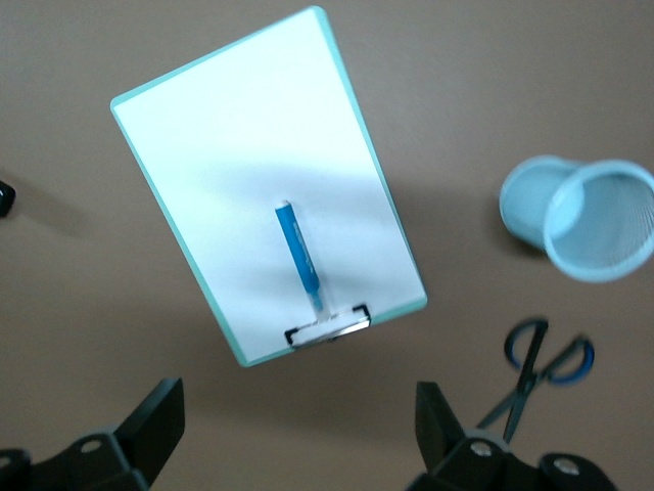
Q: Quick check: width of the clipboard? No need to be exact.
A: 223 mm
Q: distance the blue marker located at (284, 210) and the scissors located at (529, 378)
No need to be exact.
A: 328 mm
